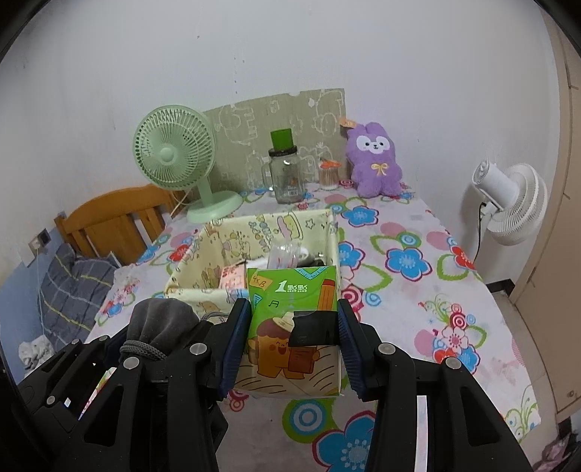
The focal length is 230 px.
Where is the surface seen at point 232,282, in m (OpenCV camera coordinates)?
(-0.082, 0.064, 0.312)

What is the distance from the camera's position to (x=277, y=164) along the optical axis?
54.1 cm

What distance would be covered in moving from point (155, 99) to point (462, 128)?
3.317 ft

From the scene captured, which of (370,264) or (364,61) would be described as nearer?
(370,264)

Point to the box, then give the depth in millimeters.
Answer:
(204, 252), 322 millimeters

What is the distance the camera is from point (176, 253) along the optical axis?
48.0 centimetres

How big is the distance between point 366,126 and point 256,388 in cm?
66.2

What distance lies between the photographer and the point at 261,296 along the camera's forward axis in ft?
0.374

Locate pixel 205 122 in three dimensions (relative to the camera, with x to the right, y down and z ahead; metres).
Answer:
(-0.184, -0.250, 0.435)

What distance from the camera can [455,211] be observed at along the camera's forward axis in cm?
70.9

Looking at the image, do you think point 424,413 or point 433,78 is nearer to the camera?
point 424,413

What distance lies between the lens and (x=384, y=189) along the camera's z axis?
0.540 meters

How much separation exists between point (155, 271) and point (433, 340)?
0.512m

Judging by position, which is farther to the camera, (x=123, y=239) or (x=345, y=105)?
(x=123, y=239)

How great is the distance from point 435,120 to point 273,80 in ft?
1.658

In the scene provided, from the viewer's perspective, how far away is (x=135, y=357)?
6.4cm

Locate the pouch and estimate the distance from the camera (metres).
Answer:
(159, 323), 0.104 metres

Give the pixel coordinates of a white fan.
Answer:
(510, 203)

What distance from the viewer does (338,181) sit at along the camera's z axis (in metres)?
0.628

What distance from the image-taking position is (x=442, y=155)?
0.608 metres

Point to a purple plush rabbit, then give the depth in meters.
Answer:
(372,162), 0.532 meters
